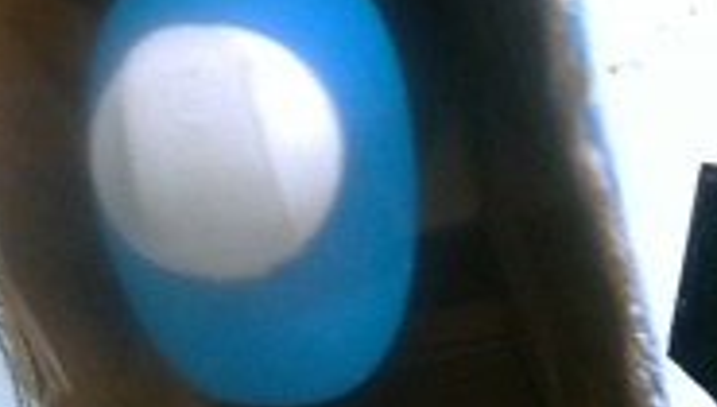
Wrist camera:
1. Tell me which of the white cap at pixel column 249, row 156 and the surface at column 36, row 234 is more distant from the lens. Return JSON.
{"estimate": "surface at column 36, row 234"}
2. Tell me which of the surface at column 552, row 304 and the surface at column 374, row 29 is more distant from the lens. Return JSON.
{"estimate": "surface at column 552, row 304"}
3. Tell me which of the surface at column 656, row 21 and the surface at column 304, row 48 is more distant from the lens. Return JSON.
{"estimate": "surface at column 656, row 21"}
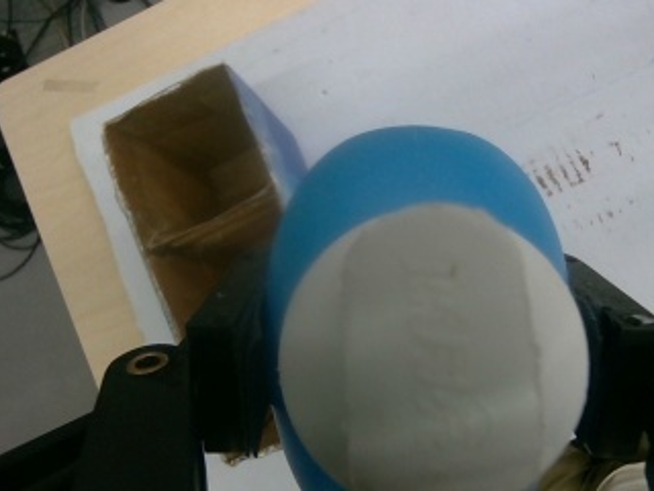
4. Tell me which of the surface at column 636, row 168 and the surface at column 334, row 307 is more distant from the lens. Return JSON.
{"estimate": "surface at column 636, row 168"}
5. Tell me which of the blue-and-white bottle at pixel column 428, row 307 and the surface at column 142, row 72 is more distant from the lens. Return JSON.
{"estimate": "surface at column 142, row 72"}
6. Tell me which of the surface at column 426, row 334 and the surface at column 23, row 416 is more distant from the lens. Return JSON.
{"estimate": "surface at column 23, row 416"}
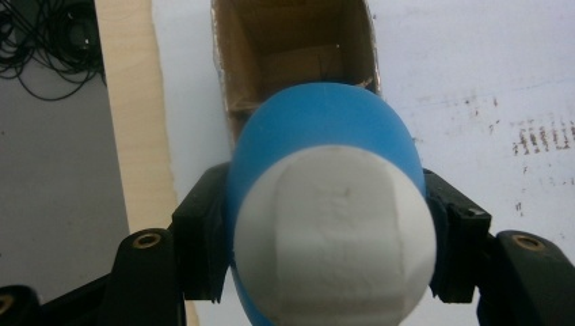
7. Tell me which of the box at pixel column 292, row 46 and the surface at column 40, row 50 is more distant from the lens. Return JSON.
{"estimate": "surface at column 40, row 50"}
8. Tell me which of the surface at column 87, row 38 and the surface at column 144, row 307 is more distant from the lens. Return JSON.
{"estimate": "surface at column 87, row 38"}
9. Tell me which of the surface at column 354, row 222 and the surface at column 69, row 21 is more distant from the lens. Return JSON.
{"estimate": "surface at column 69, row 21"}
